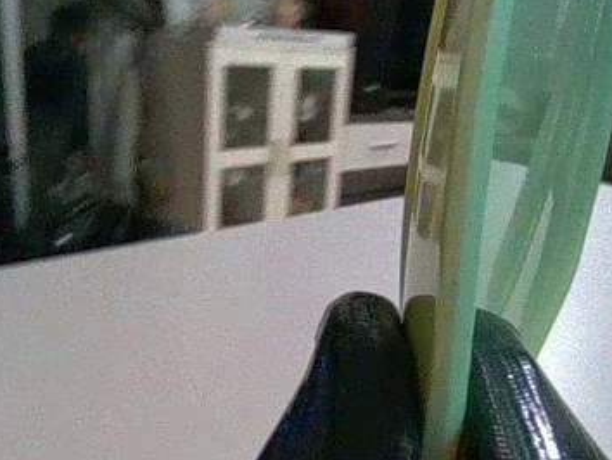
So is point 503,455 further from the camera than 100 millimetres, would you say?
Nope.
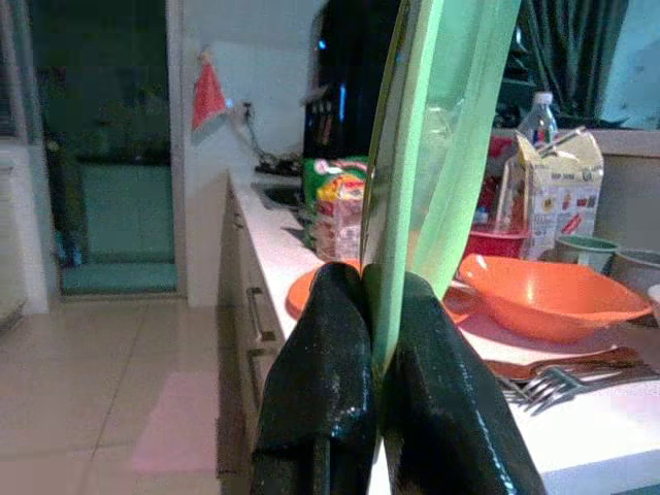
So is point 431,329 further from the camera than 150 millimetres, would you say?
Nope.
